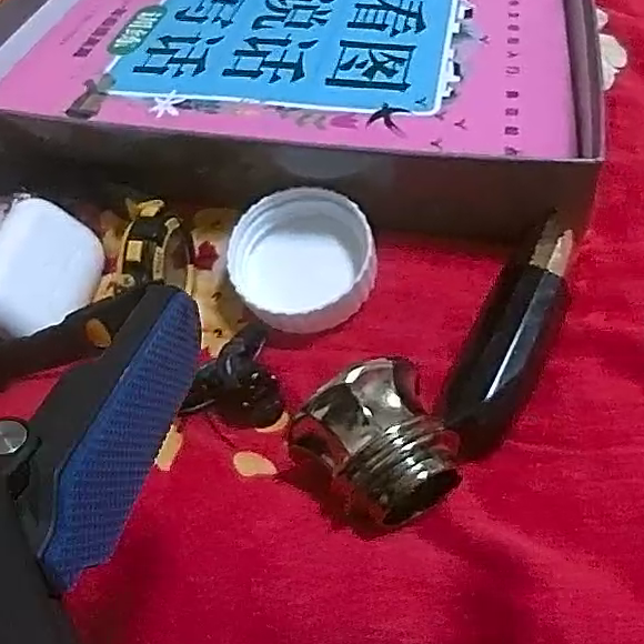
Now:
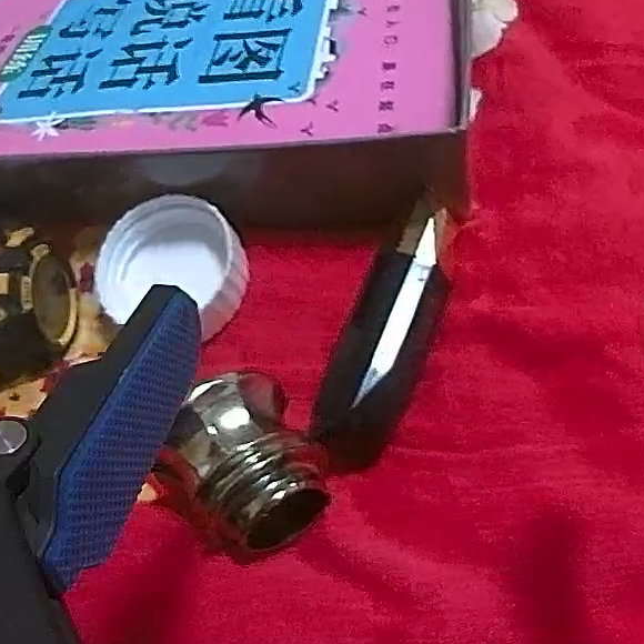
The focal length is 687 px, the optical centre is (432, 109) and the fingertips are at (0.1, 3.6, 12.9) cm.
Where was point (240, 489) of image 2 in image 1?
[389, 467]
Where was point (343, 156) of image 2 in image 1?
[472, 171]
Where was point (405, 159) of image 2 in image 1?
[533, 181]
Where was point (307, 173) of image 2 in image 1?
[437, 183]
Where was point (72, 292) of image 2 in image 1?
[190, 268]
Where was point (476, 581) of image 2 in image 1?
[585, 564]
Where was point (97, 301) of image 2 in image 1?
[219, 279]
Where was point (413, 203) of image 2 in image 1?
[543, 222]
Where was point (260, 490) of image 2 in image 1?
[406, 469]
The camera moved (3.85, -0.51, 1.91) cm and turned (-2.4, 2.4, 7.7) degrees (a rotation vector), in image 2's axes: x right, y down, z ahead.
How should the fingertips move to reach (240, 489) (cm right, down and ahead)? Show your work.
Match in image 1: (389, 467)
Lens distortion: too large to triangulate
Depth by eye ≈ 13.5 cm
Right of the camera ≈ -4.4 cm
Down from the camera ≈ 8.7 cm
Offset = (right, down, depth) - fingertips = (-4.4, 8.7, 13.5) - (0.1, 3.6, 12.9) = (-4.5, 5.1, 0.6) cm
Between the fingers? no
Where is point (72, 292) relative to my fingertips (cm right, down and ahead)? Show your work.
Match in image 1: (190, 268)
Lens distortion: too large to triangulate
Depth by eye ≈ 21.0 cm
Right of the camera ≈ -12.6 cm
Down from the camera ≈ 6.4 cm
Offset = (right, down, depth) - fingertips = (-12.6, 6.4, 21.0) - (0.1, 3.6, 12.9) = (-12.7, 2.8, 8.1) cm
Between the fingers? no
